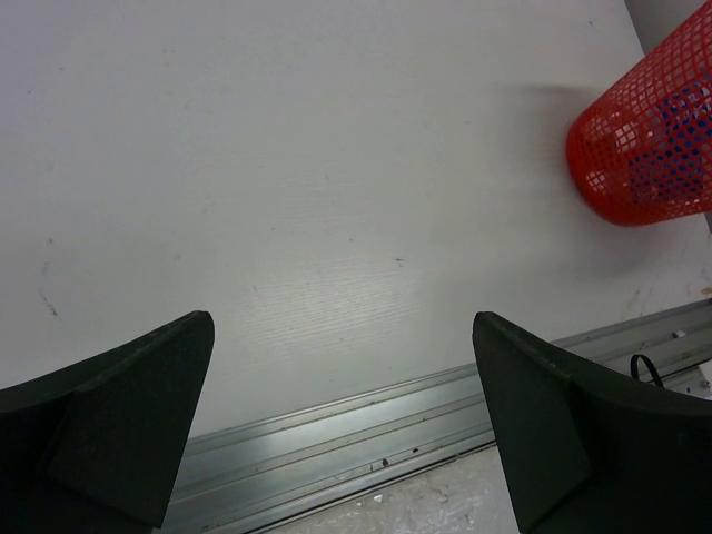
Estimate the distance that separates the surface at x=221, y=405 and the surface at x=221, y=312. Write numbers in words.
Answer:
three inches
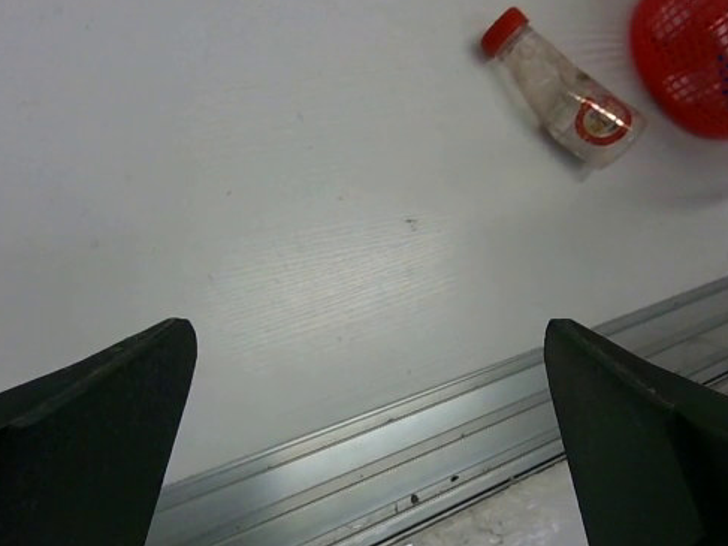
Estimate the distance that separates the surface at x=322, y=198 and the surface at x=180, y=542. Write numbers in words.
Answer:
nine inches
